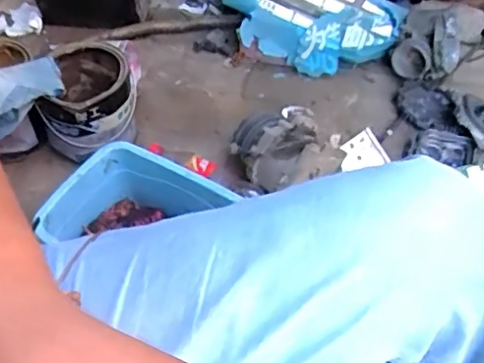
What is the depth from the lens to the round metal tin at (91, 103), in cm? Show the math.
Edges: (80, 48), (80, 163)
Real size across the view ≈ 19.7 cm
Size in the image = 163 - 48 = 115 px
Focal length ≈ 570 px
Distance from the camera = focal length * real size / size in the image = 570 * 19.7 / 115 = 97.6 cm
